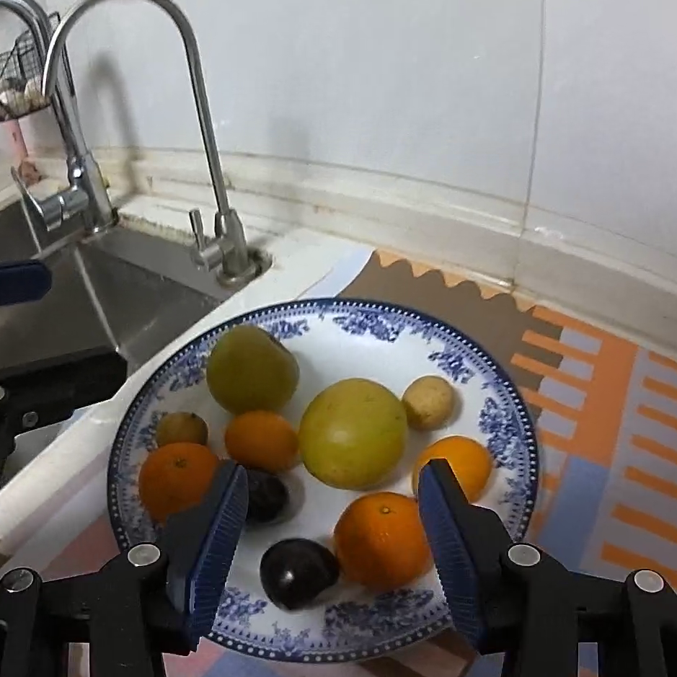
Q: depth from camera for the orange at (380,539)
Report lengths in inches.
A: about 6.0 in
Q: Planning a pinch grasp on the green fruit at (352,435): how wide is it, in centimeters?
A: about 4.6 cm
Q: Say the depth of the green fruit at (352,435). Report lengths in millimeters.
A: about 180 mm
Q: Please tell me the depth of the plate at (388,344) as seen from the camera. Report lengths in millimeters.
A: about 268 mm
